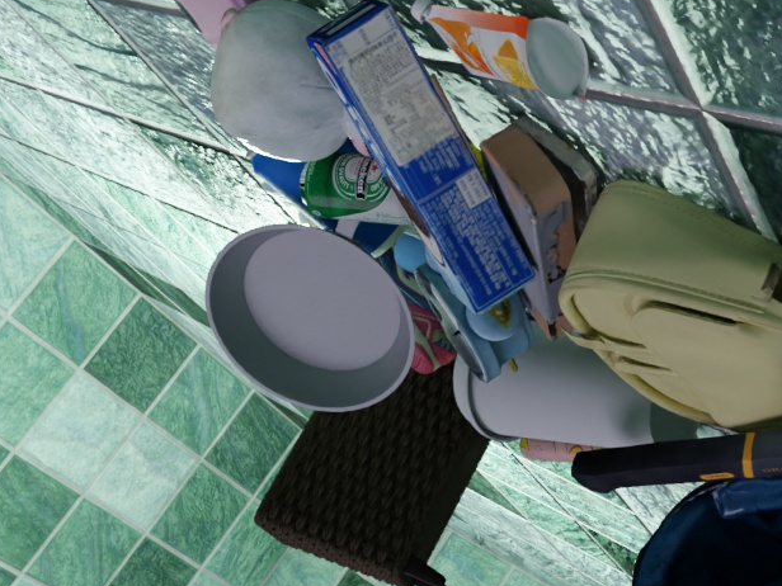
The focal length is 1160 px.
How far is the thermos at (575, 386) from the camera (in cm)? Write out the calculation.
Edges: (455, 403), (694, 423)
True size parallel to the image plane ≈ 22.3 cm
Size in the image = √((694 - 455)² + (423 - 403)²) = 240 px
Distance = focal length · true size / size in the image = 1160 · 22.3 / 240 = 107.8 cm
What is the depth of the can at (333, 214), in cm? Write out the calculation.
Edges: (256, 153), (387, 255)
True size parallel to the image plane ≈ 15.0 cm
Size in the image = √((387 - 256)² + (255 - 153)²) = 166 px
Distance = focal length · true size / size in the image = 1160 · 15.0 / 166 = 104.8 cm
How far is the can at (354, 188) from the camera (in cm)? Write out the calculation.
Edges: (301, 197), (402, 205)
True size parallel to the image plane ≈ 7.9 cm
Size in the image = √((402 - 301)² + (205 - 197)²) = 101 px
Distance = focal length · true size / size in the image = 1160 · 7.9 / 101 = 90.7 cm
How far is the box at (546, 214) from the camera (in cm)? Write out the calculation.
Edges: (505, 126), (569, 328)
True size parallel to the image plane ≈ 15.8 cm
Size in the image = √((569 - 505)² + (328 - 126)²) = 212 px
Distance = focal length · true size / size in the image = 1160 · 15.8 / 212 = 86.5 cm
